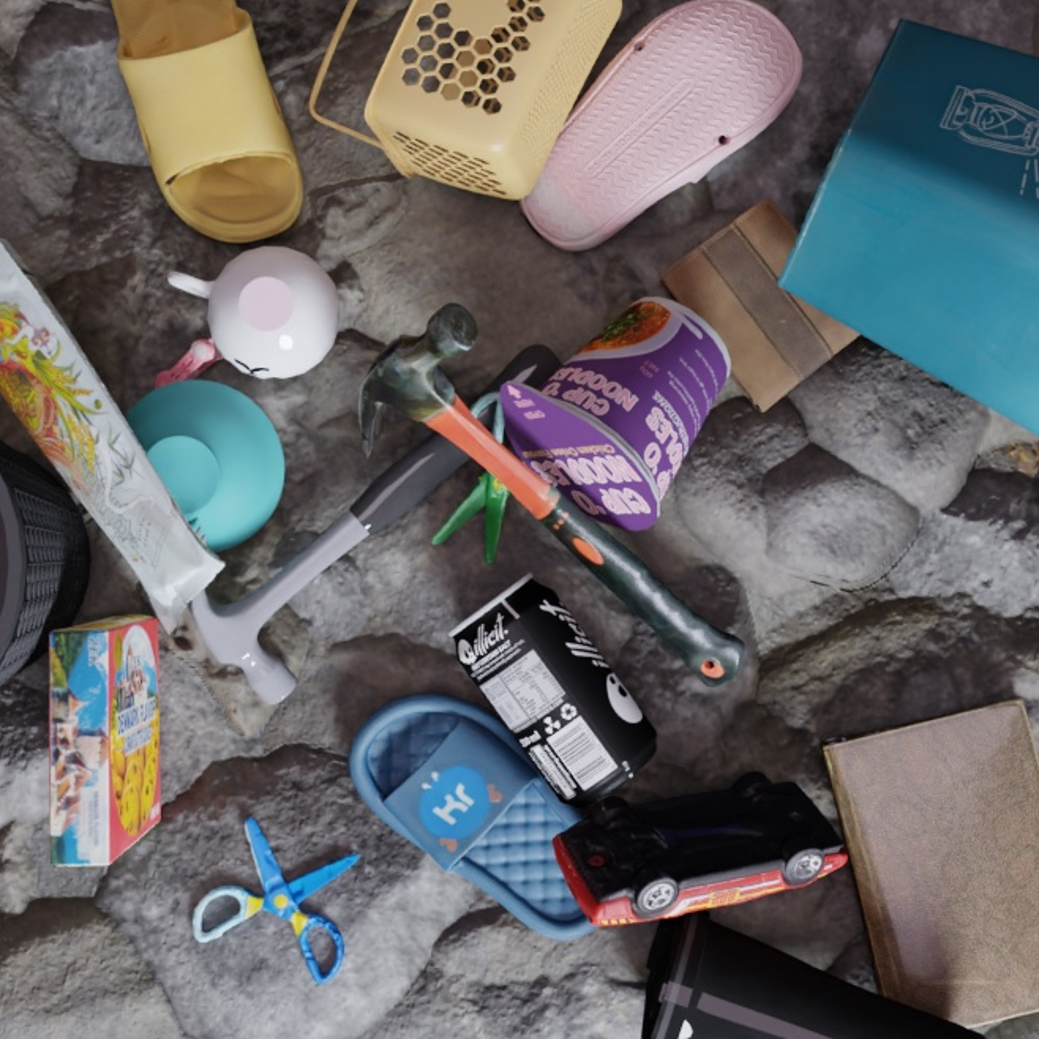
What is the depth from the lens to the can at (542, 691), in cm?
97.5
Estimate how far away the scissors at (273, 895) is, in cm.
100.3
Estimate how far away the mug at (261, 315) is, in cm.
98.8
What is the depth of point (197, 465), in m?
0.963
